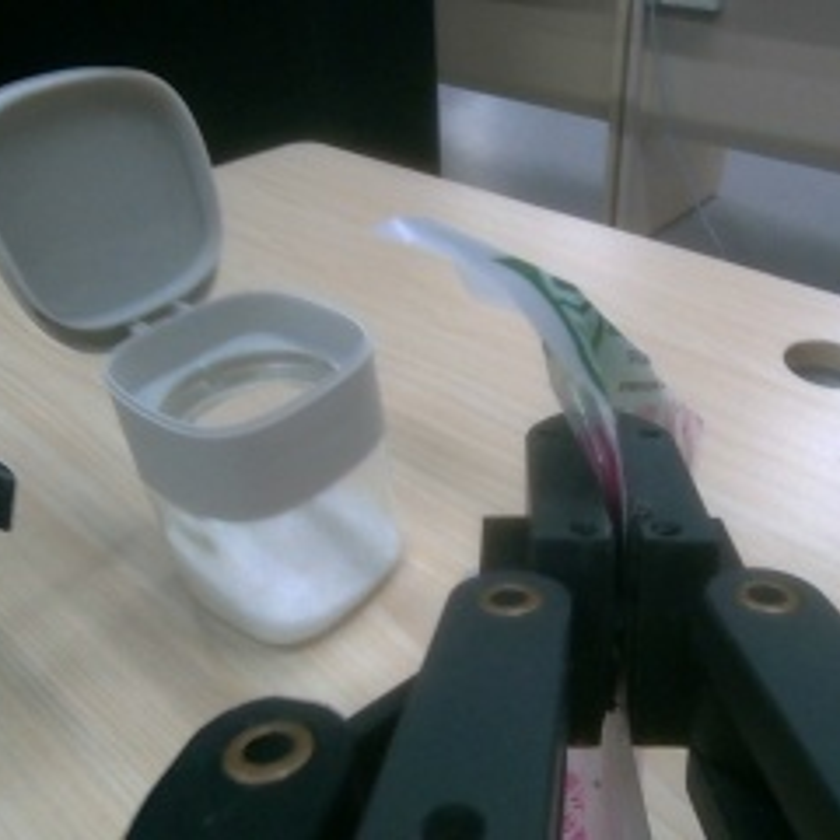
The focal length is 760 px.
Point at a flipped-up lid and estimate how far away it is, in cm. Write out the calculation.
Pixel: (75, 148)
Edges: (41, 77), (148, 317)
Span in pixels = √((148 − 41)² + (317 − 77)²) = 263 px
True span ≈ 7.8 cm
Distance = focal length × true span / span in pixels = 760 × 7.8 / 263 = 22.5 cm
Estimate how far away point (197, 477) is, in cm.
22.3
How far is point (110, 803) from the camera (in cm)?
23.5
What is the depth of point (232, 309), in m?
0.271
